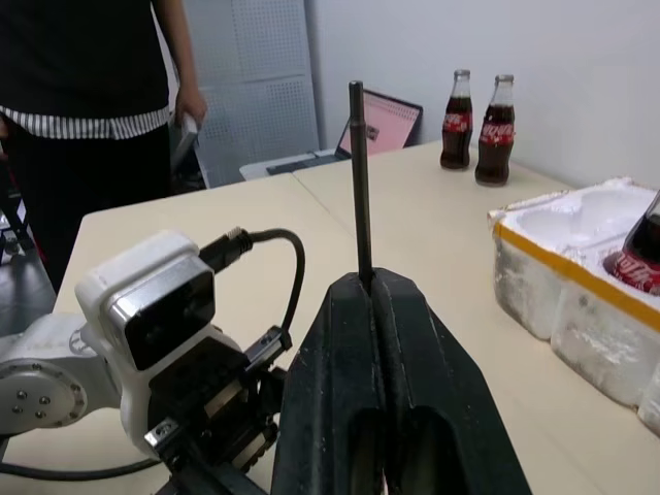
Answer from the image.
Question: Compare the spot at (334, 134) with the spot at (47, 116): which one is closer to the camera?
Answer: spot at (47, 116)

Question: what depth is the spot at (353, 331) at
Use cm.
Answer: 7.0

Question: At what distance from the camera does the spot at (549, 242) appear? Use cm.
Answer: 34.3

Question: what is distance between the spot at (47, 116) and the spot at (250, 462)
Use cm.
Answer: 90.8

Question: Depth-wise, which is further back, the spot at (19, 354) or the spot at (369, 324)?
Answer: spot at (19, 354)

Question: Report the depth value at the spot at (250, 462). Use cm.
Answer: 20.0

Question: Please compute the straight-line distance between the spot at (353, 331) and the spot at (19, 354). Use cm.
Answer: 23.1

